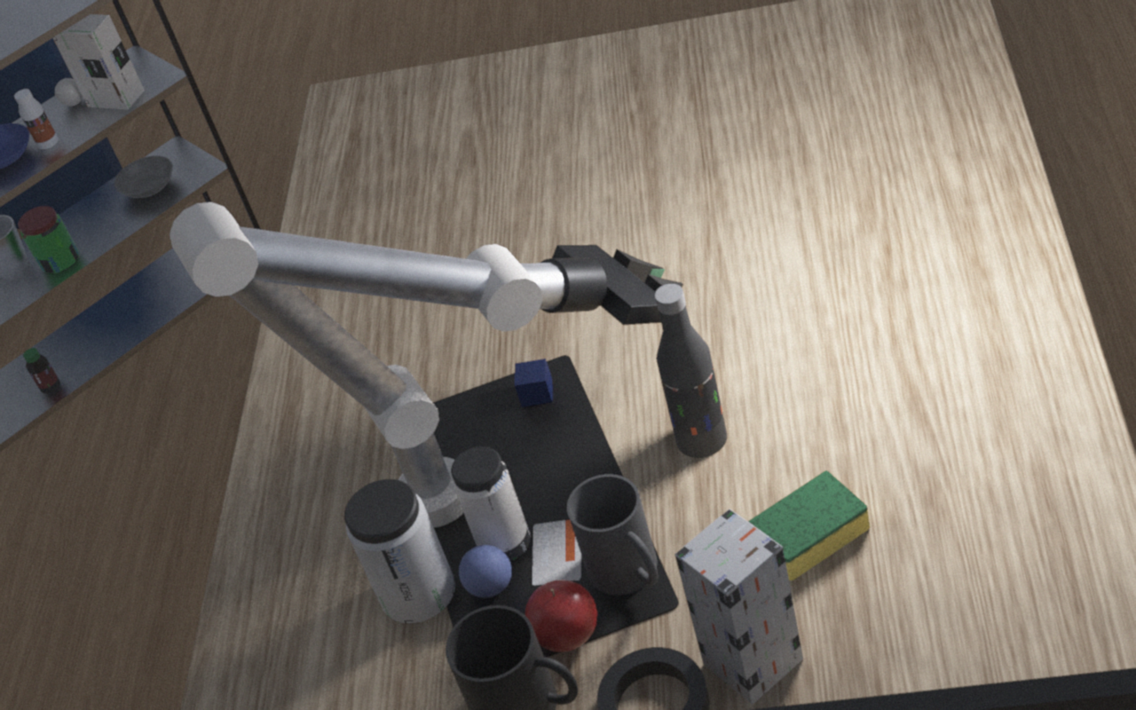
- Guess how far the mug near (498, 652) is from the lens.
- 1.69 m
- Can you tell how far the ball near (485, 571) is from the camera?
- 1.76 m
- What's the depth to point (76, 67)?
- 3.12 m
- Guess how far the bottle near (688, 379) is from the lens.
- 1.79 m
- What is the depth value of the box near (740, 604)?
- 1.53 m
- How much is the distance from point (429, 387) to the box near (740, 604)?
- 0.65 m
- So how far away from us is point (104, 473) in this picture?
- 3.16 m
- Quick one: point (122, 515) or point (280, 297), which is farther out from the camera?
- Point (122, 515)
